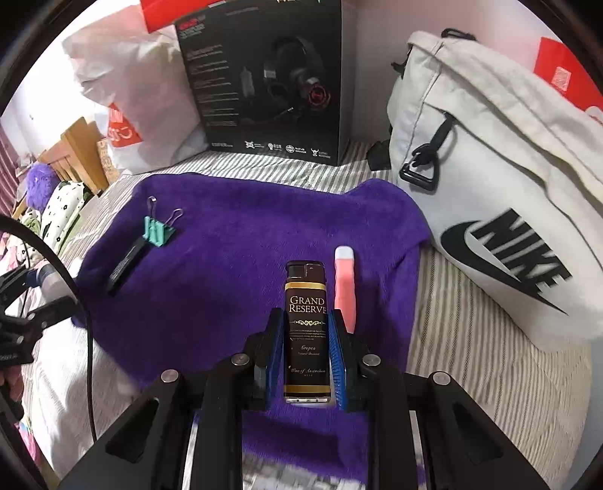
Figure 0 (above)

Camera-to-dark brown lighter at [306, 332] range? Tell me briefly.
I'd estimate 11.5 cm.

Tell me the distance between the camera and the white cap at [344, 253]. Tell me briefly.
Approximately 19.6 cm.

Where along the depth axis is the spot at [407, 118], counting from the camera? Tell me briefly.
It's about 15.8 cm away.

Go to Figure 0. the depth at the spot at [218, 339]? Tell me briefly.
Somewhere near 17.2 cm.

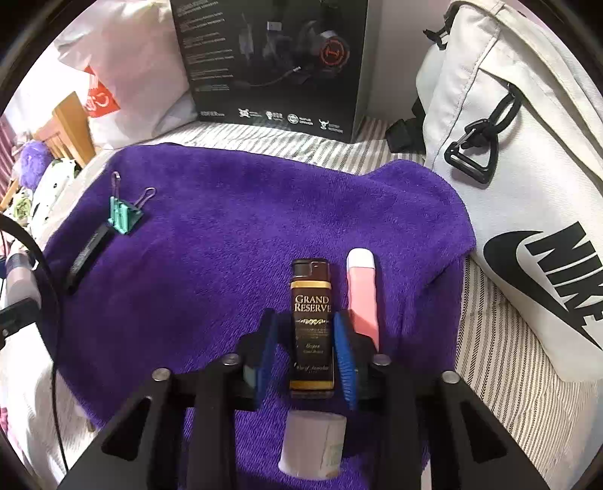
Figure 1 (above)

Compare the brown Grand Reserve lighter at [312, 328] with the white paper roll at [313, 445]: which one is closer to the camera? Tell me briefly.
The white paper roll is nearer.

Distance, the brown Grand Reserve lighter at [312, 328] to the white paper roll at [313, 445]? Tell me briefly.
I get 6.1 cm.

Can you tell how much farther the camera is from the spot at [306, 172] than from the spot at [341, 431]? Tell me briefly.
The gap is 6.7 cm.

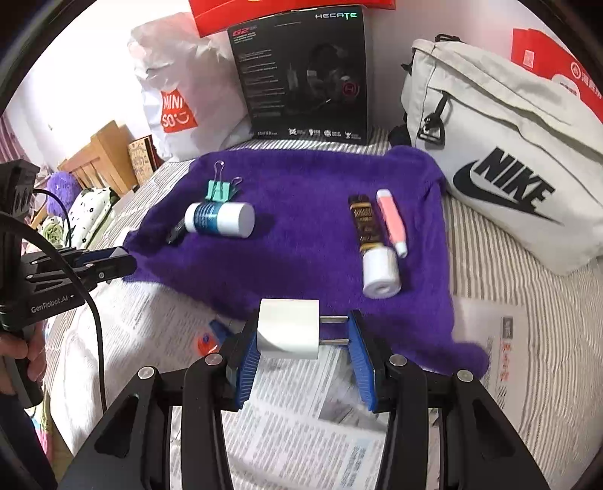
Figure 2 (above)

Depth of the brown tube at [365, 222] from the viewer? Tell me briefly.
Its depth is about 22.3 cm.

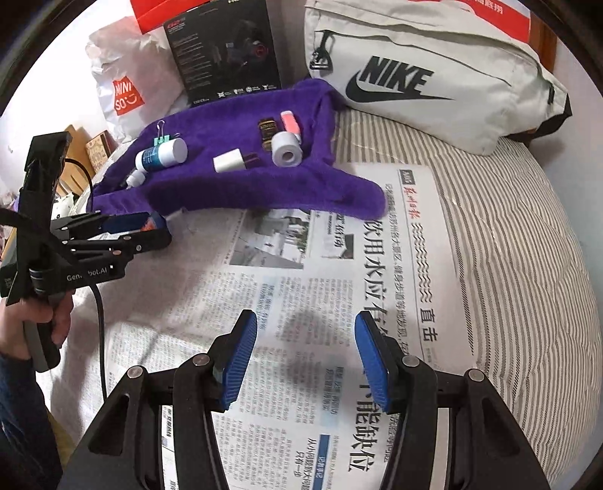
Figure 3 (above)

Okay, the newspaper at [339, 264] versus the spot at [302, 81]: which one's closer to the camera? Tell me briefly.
the newspaper at [339, 264]

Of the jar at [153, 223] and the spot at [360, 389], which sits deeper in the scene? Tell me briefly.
The jar at [153, 223], I'd say.

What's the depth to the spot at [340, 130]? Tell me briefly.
I'd estimate 26.5 cm.

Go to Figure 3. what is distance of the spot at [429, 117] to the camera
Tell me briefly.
Approximately 22.4 cm.

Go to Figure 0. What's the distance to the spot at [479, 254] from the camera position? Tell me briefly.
Around 15.5 cm.

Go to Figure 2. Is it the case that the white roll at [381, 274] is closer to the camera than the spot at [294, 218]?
Yep

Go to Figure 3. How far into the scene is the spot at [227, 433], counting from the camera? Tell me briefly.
Roughly 11.2 cm.

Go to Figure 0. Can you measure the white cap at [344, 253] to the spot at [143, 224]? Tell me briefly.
That's roughly 24.5 cm.

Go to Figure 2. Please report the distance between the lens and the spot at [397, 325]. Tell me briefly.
The camera is 16.4 cm from the spot at [397, 325].

